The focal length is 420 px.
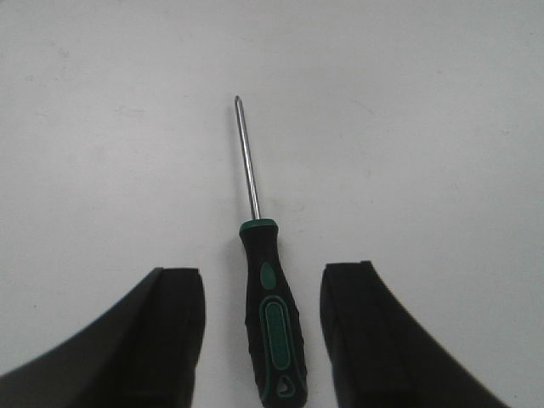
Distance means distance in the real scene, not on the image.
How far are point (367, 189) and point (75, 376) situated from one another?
276mm

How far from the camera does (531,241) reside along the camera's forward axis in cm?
31.3

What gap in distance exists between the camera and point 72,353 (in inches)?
2.82

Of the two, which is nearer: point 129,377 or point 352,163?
point 129,377

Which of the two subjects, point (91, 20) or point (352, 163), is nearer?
point (352, 163)

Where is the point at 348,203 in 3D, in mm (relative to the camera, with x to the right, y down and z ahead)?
(63, 13, 311)

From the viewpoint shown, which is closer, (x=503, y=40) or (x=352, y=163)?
(x=352, y=163)

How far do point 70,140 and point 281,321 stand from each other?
0.200 metres

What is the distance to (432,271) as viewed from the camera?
298 mm

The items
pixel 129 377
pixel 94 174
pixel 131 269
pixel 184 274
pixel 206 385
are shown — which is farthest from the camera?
pixel 94 174

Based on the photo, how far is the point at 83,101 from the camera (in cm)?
32.3

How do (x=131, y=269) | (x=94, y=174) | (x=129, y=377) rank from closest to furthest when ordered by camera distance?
(x=129, y=377) → (x=131, y=269) → (x=94, y=174)

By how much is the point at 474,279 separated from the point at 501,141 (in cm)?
11.9

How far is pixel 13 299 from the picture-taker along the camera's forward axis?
0.876 ft

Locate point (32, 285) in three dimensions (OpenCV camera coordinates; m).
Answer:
(-0.148, 0.064, 0.272)

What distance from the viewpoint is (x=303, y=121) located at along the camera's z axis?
334 millimetres

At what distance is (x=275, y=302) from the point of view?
0.814ft

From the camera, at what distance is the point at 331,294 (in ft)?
0.315

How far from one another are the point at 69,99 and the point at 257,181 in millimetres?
157

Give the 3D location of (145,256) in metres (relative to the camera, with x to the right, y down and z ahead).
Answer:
(-0.079, 0.048, 0.285)

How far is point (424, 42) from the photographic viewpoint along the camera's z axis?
374 mm

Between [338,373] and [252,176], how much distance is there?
8.84 inches

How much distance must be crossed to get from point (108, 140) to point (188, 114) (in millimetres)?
62
